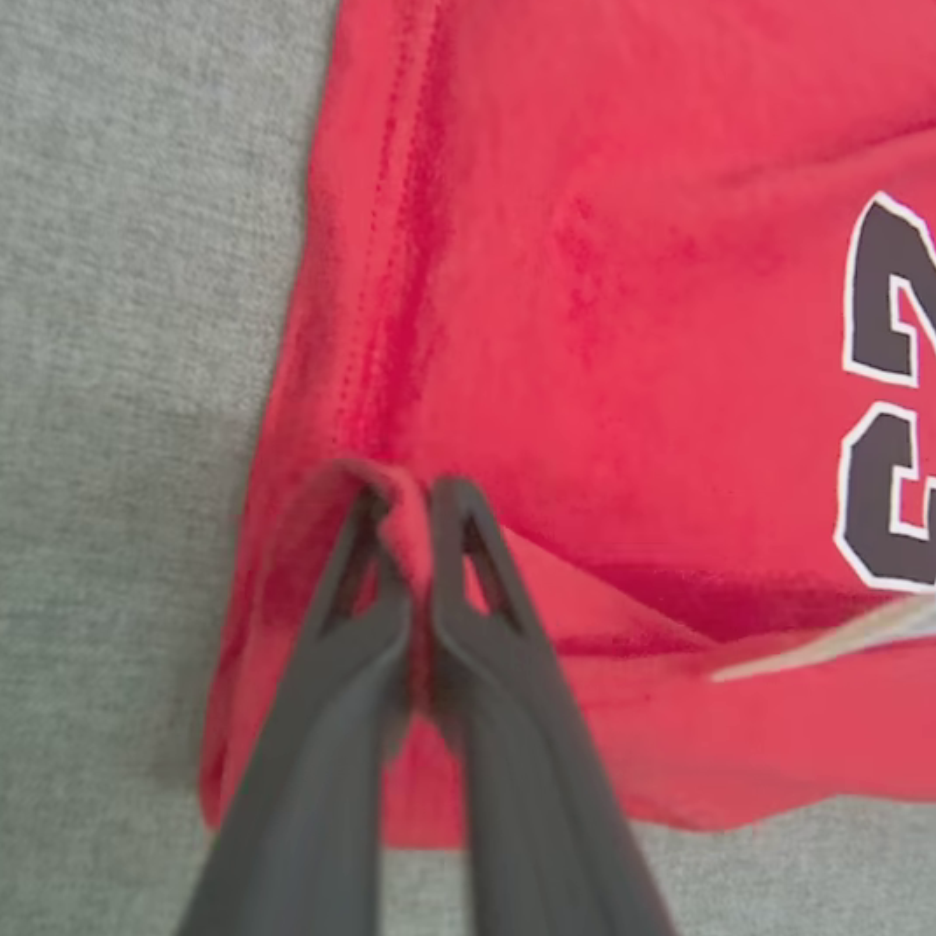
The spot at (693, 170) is 0.0 inches above the table.
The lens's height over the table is 5.2 inches.
